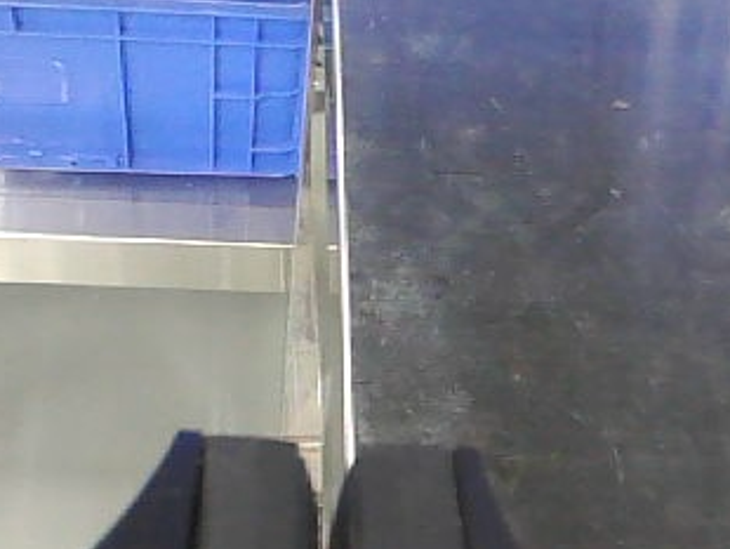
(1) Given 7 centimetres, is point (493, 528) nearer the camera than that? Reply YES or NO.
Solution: NO
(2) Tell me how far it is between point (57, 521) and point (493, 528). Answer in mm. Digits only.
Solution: 1099
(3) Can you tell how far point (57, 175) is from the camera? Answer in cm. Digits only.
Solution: 87.1
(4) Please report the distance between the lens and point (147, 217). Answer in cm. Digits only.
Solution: 85.1
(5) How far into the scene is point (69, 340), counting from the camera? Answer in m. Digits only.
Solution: 1.269
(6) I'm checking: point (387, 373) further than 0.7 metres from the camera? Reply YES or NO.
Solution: NO
